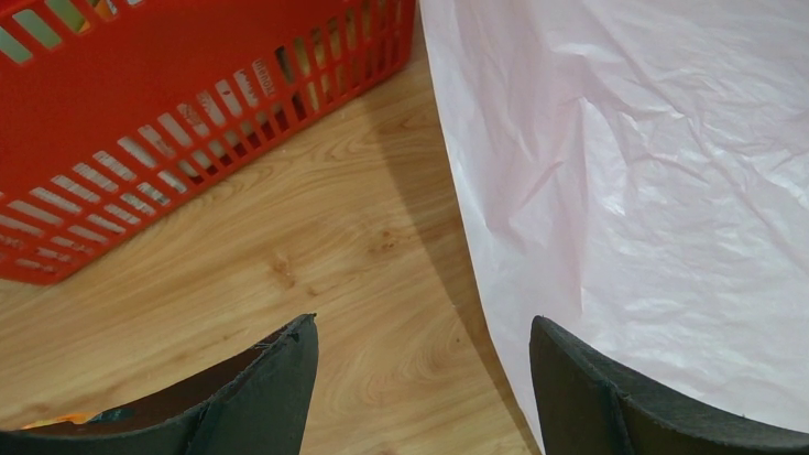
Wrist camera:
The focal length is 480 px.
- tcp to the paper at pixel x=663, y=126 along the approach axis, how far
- 28.7 centimetres
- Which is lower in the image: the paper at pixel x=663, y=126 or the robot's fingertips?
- the robot's fingertips
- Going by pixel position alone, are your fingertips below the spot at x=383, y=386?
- no
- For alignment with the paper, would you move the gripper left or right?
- right
